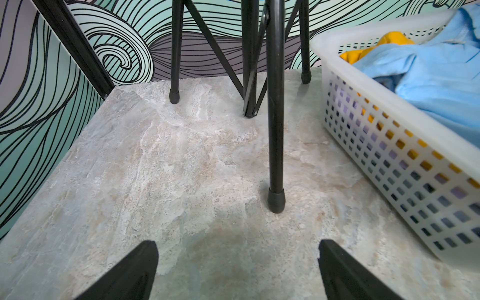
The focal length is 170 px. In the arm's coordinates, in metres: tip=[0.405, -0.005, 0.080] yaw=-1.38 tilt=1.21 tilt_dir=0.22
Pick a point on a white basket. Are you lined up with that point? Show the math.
White basket: at (420, 164)
Where the gripper would land, going straight down: (244, 269)
Offset right in the picture ~ 0.135 m
Offset up in the picture ~ 0.049 m
Picture right, in the arm's axes = (cos(yaw), sin(yaw)) = (cos(-1.38), sin(-1.38)) = (0.190, -0.982)
Picture up, in the arm's axes = (-sin(yaw), cos(yaw)) = (0.982, 0.190)
Move = offset right * picture right + offset up * picture up = 0.135 * (0.190, -0.982) + 0.049 * (0.982, 0.190) = (0.074, -0.123) m
Goal = tip + move = (0.405, -0.005) + (0.074, -0.123) = (0.479, -0.128) m
Length of the move = sqrt(0.074**2 + (-0.123)**2) = 0.144 m
Lined up (within 0.02 m)? 0.144 >= 0.02, so no
